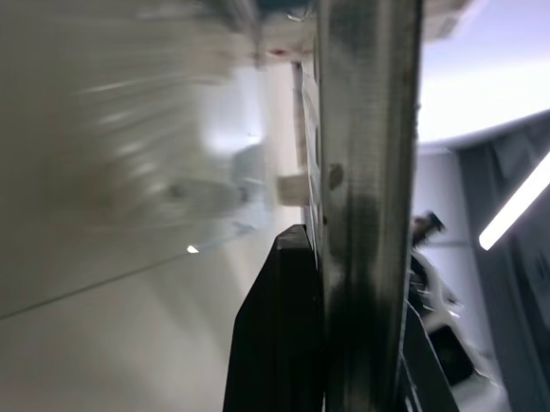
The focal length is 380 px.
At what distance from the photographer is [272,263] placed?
73mm

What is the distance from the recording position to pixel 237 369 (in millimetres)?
60

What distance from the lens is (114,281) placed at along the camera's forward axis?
0.416ft

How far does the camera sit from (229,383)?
5.9 centimetres

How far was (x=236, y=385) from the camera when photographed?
0.058m
